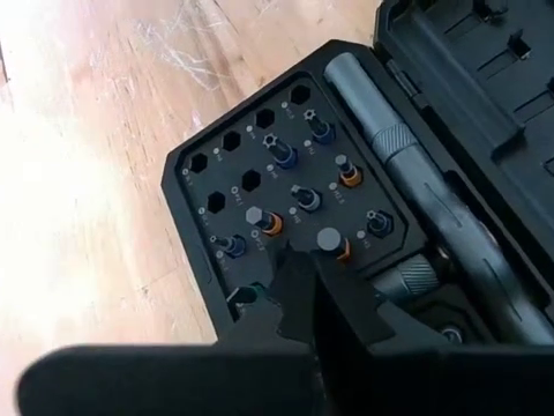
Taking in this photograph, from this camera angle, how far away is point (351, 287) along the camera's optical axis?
8.0 cm

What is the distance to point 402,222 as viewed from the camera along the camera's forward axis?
0.110 metres

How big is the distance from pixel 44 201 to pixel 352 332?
186 mm

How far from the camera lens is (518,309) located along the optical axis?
98 mm

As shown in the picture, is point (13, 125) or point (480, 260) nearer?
point (480, 260)

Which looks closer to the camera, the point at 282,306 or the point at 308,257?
the point at 282,306

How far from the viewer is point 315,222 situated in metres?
0.120

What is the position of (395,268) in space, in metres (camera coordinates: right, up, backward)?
(0.035, -0.018, -0.109)

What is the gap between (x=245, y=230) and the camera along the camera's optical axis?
12.7 centimetres

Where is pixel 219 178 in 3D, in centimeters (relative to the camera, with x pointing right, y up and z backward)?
(-2.0, 1.0, -13.3)

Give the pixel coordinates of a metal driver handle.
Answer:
(419,202)

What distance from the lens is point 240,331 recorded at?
2.43 inches

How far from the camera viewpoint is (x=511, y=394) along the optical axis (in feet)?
0.118

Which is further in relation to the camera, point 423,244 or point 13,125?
point 13,125

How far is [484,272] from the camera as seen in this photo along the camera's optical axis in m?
0.099

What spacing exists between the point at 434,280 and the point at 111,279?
136mm

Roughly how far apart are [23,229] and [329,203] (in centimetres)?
16.7
